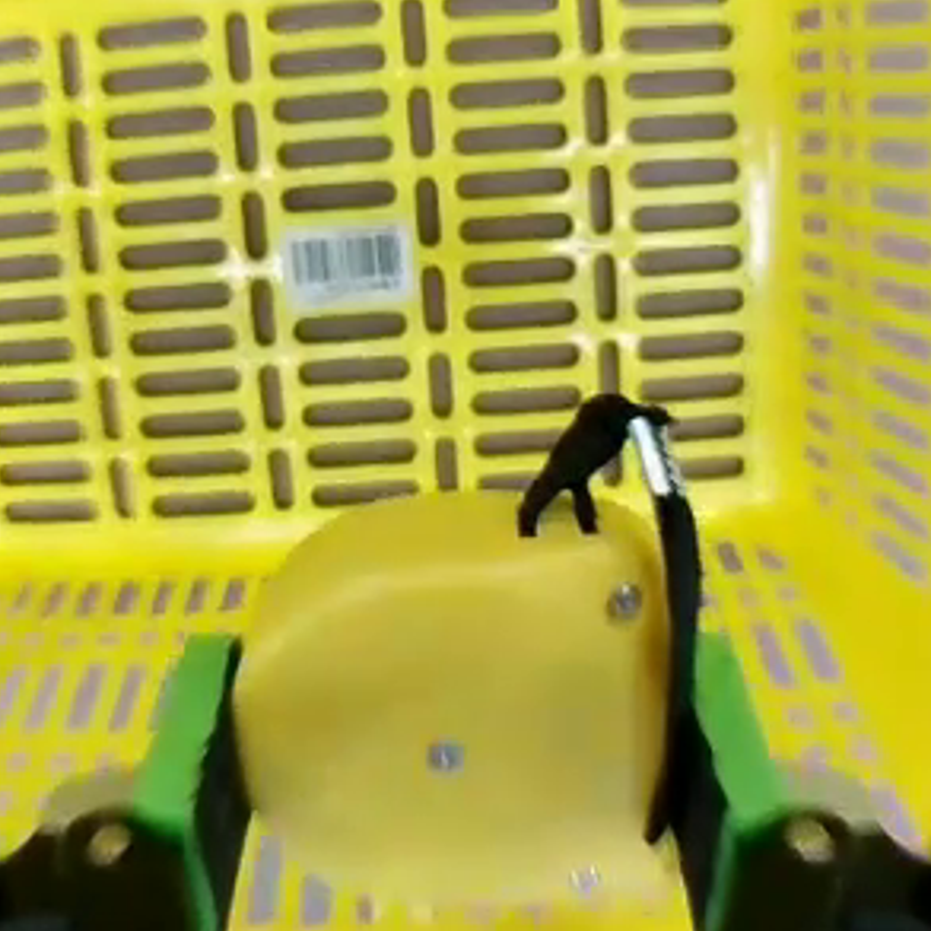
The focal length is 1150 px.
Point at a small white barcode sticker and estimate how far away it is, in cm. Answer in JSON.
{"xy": [335, 268], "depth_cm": 35.2}
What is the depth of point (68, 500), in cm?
37.3
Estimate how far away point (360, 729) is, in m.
0.13
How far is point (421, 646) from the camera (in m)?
0.12
